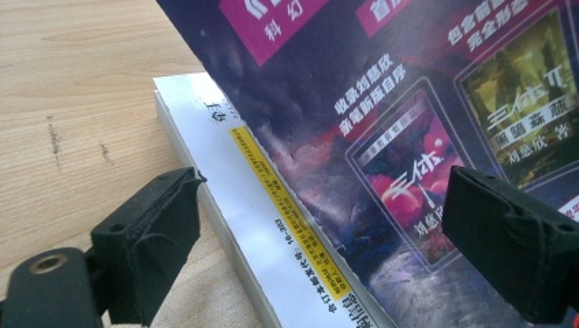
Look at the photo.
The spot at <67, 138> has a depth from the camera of 0.159 m.
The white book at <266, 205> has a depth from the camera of 0.131 m.
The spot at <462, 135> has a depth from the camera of 0.104 m.
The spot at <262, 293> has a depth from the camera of 0.109 m.
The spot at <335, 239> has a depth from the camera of 0.117 m.
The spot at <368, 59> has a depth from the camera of 0.100 m.
